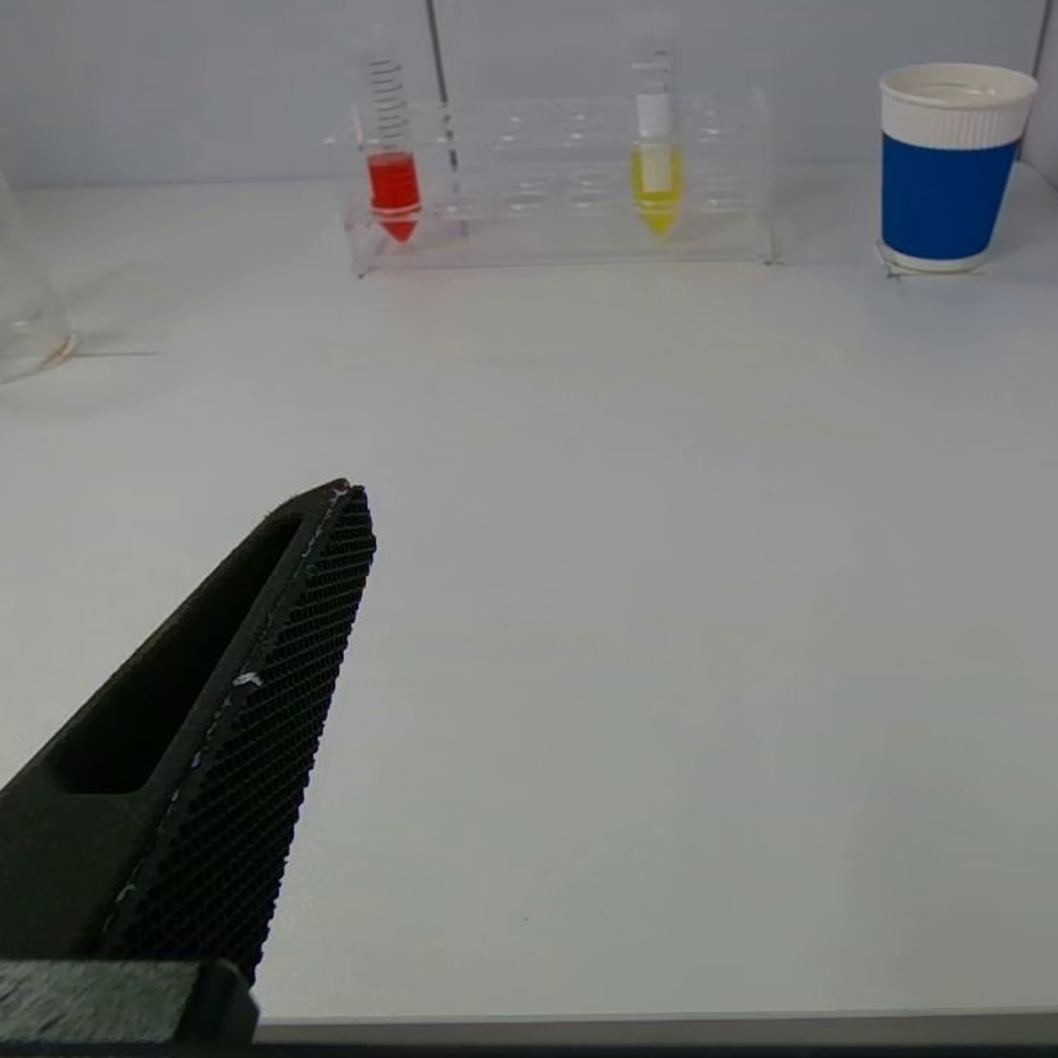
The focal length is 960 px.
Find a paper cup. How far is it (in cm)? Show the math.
Pixel: (960, 174)
Edge pixels: (958, 63), (958, 271)
Apparent size = 271 - 63 = 208 px
True size ≈ 11.0 cm
Distance from the camera = focal length × true size / apparent size = 960 × 11.0 / 208 = 50.8 cm
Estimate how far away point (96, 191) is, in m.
0.67
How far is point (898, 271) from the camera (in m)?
0.52
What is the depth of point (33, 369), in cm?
46.1
